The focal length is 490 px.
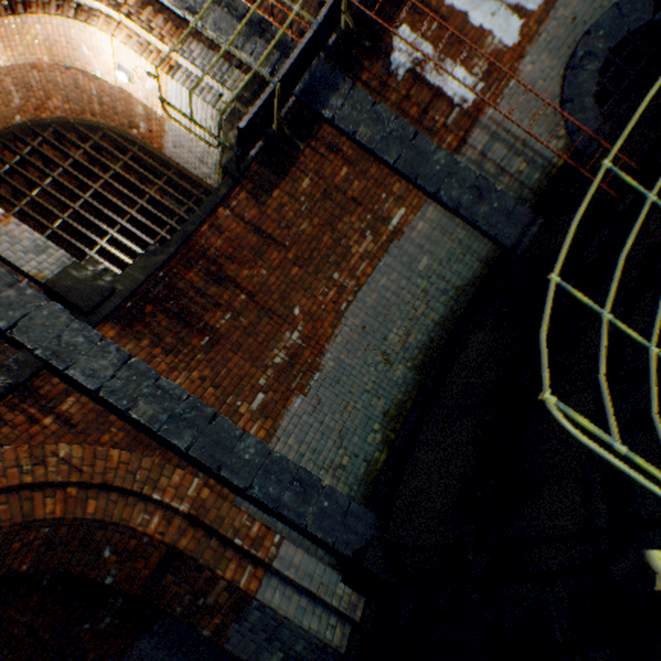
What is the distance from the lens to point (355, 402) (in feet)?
22.2

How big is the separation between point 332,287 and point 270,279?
3.11 feet

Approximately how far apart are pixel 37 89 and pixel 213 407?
300 inches

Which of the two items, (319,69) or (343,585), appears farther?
(319,69)

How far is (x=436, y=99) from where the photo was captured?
8099mm

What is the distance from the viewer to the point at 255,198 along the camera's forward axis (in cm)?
756

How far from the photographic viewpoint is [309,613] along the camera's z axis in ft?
15.7

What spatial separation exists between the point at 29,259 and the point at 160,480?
3.21 m

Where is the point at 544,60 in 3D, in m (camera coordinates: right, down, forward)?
(3.22, -4.03, 7.97)

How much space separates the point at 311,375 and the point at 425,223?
10.4ft

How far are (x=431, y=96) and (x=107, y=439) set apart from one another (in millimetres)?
6914

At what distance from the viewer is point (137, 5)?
7734mm

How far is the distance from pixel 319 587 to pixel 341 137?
648cm

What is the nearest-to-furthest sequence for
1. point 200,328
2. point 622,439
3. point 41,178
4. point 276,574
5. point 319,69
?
point 622,439 → point 276,574 → point 200,328 → point 319,69 → point 41,178

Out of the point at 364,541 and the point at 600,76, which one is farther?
the point at 600,76

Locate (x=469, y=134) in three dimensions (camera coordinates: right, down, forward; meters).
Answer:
(2.18, -3.03, 8.13)

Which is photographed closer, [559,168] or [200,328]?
[200,328]

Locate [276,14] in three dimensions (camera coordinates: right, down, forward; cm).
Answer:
(-85, -480, 802)

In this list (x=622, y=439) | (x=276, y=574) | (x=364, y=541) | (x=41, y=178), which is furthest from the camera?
(x=41, y=178)

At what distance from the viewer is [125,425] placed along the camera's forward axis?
17.0ft

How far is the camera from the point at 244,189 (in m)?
7.56

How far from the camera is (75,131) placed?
10358 millimetres

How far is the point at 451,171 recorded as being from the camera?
7.91m
